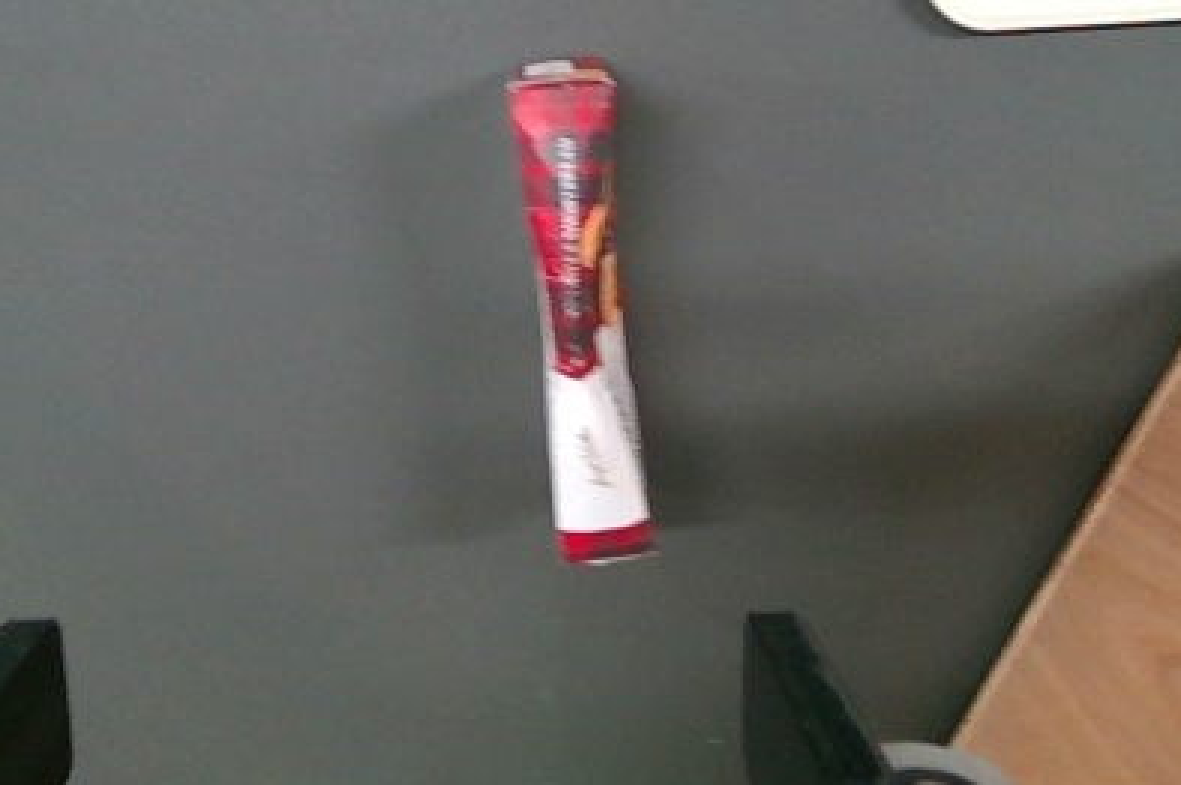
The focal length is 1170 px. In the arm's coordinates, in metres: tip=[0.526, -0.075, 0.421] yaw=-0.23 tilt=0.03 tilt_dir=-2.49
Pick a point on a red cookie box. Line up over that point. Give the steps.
Red cookie box: pixel (580, 316)
Where the gripper would land: (470, 199)
Gap right in the image ≈ 0.048 m
Gap up in the image ≈ -0.032 m
Image right, in the arm's axes = (cos(yaw), sin(yaw)) = (cos(-0.23), sin(-0.23)) = (0.974, -0.228)
Image up, in the arm's axes = (-sin(yaw), cos(yaw)) = (0.228, 0.974)
Move = gap right × image right + gap up × image up = 0.048 × (0.974, -0.228) + (-0.032) × (0.228, 0.974) = (0.039, -0.042) m
Target = tip + move = (0.526, -0.075) + (0.039, -0.042) = (0.565, -0.117) m
Distance to move = √(0.039² + (-0.042)²) = 0.057 m
Already lined up (within 0.02 m)? 0.057 ≥ 0.02, so no
